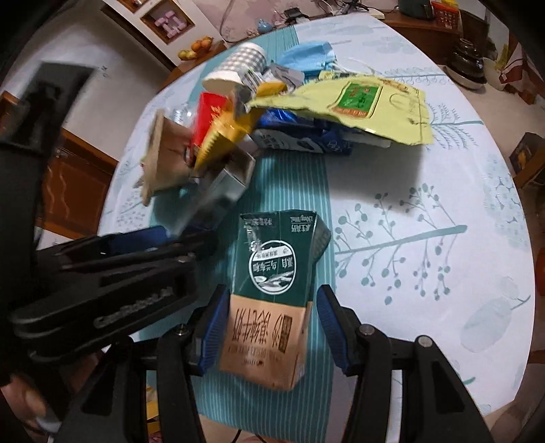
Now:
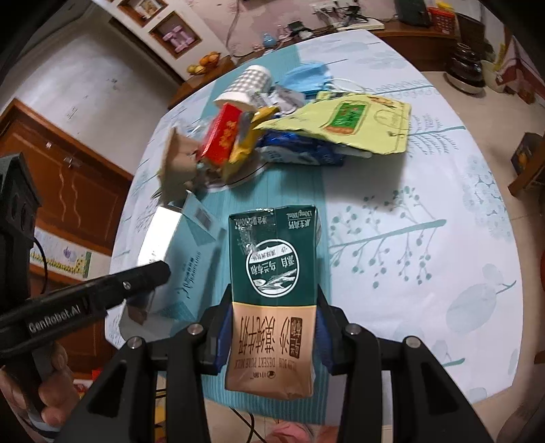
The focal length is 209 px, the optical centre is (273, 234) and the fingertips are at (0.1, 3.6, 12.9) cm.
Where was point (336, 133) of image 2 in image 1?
[346, 115]
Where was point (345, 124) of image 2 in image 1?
[357, 106]
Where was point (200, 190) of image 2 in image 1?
[187, 179]
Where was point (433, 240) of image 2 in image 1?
[453, 249]
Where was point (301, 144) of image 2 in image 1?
[302, 128]
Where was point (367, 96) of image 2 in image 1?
[377, 79]
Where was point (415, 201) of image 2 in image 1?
[434, 202]
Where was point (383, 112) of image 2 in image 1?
[398, 96]
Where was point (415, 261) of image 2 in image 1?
[433, 273]
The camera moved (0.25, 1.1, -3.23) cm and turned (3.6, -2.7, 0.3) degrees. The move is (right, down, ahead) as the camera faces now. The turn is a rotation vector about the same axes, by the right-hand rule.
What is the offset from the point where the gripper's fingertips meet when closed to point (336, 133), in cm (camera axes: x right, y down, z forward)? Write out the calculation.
Same point in image 1: (346, 115)
Lens distortion: too large to triangulate
Estimated depth ≈ 14.8 cm
Right of the camera ≈ 5.0 cm
Down from the camera ≈ -8.1 cm
From the fingertips = (right, down, depth) - fingertips = (5.0, -8.1, 14.8) - (0.1, 3.6, 12.9) = (4.9, -11.7, 1.9) cm
Between the fingers? no
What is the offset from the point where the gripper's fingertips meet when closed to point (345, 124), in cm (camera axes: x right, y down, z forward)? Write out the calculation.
Same point in image 1: (357, 106)
Lens distortion: too large to triangulate
Estimated depth ≈ 15.6 cm
Right of the camera ≈ 6.3 cm
Down from the camera ≈ -9.6 cm
From the fingertips = (right, down, depth) - fingertips = (6.3, -9.6, 15.6) - (0.1, 3.6, 12.9) = (6.2, -13.2, 2.7) cm
Between the fingers? no
